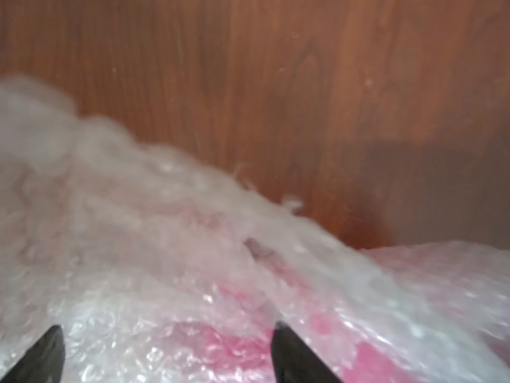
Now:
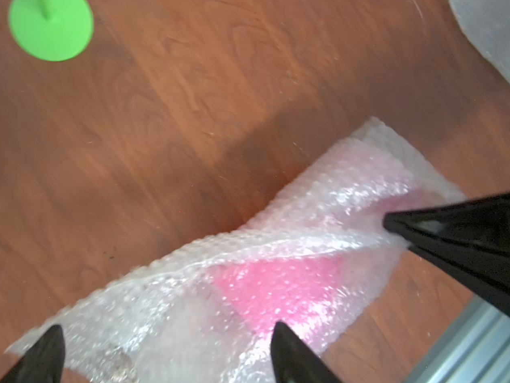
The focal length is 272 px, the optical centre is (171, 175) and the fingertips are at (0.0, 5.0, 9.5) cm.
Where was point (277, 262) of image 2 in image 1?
[380, 360]
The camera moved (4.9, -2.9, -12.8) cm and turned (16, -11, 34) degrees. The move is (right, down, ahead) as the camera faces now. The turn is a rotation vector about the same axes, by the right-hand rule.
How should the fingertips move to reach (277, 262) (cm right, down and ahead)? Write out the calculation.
Same point in image 1: (380, 360)
Lens distortion: small
With the camera's turn undone = (380, 360) rotated by (-16, 11, -34) degrees = (683, 300)
Shift in x = 683 − 277 = 406 px
Pixels from centre = 683 − 171 = 512 px
Depth = (focal length × move right − pixels from centre × move ahead) / shift = (272 × 4.9 − 512 × (-12.8)) / 406 = (1332.8 − (-6553.6)) / 406 = 7886.4 / 406 = 19.4 cm
Right of the camera ≈ 7.6 cm
Down from the camera ≈ 5.8 cm
Offset = (right, down, depth) − fingertips = (7.6, 5.8, 19.4) − (0.0, 5.0, 9.5) = (7.6, 0.8, 9.9) cm
Is that point where the fingertips would close? no
